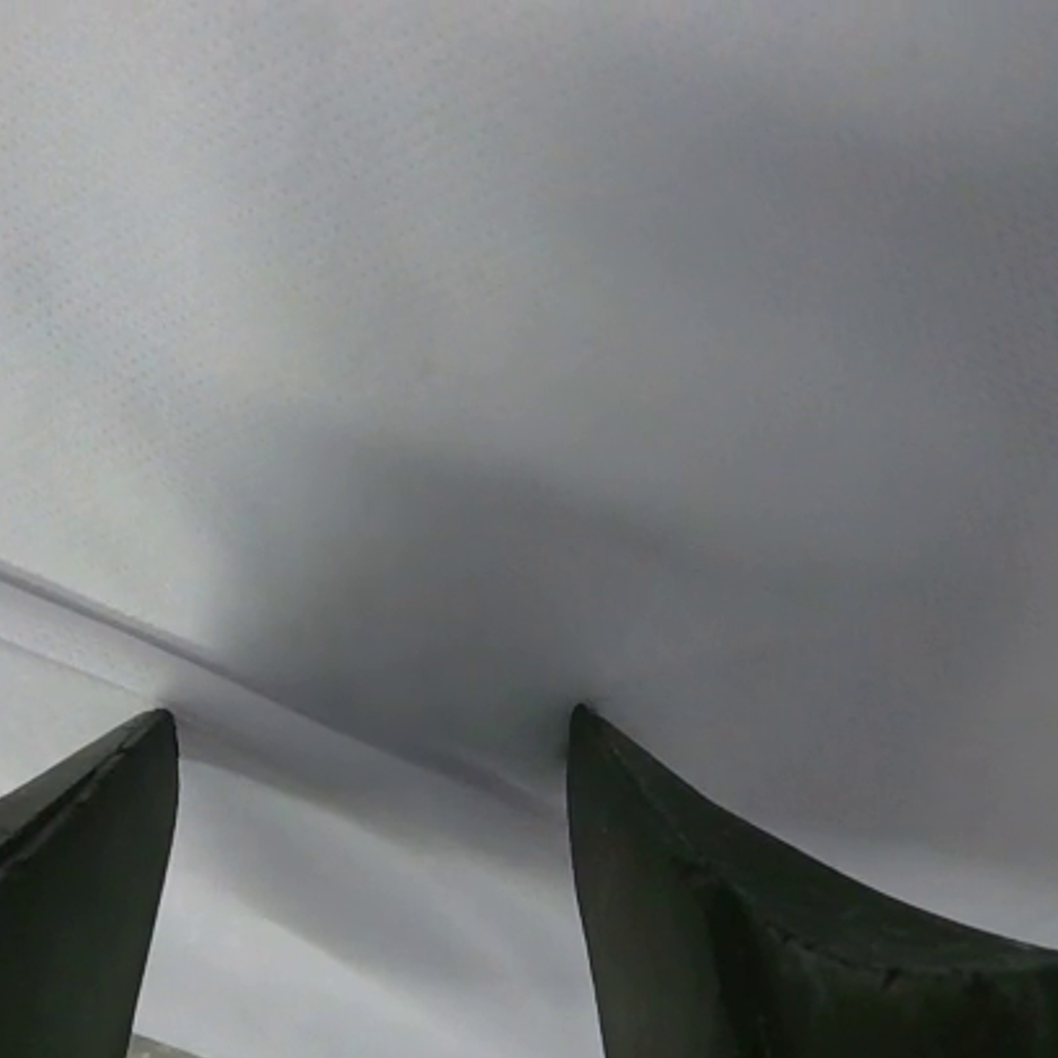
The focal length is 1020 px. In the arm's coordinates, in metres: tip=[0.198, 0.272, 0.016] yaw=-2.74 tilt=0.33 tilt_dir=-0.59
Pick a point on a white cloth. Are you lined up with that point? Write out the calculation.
White cloth: at (368, 384)
Going straight down, the gripper lands at: (373, 720)
Gap right in the picture ≈ 0.001 m
Gap up in the picture ≈ 0.054 m
Picture right, in the arm's axes = (cos(yaw), sin(yaw)) = (cos(-2.74), sin(-2.74)) = (-0.920, -0.391)
Picture up, in the arm's axes = (-sin(yaw), cos(yaw)) = (0.391, -0.920)
Move = gap right × picture right + gap up × picture up = 0.001 × (-0.920, -0.391) + 0.054 × (0.391, -0.920) = (0.020, -0.050) m
Goal = tip + move = (0.198, 0.272) + (0.020, -0.050) = (0.218, 0.222) m
Distance to move = √(0.020² + (-0.050)²) = 0.054 m
Lined up (within 0.02 m)? 0.054 ≥ 0.02, so no
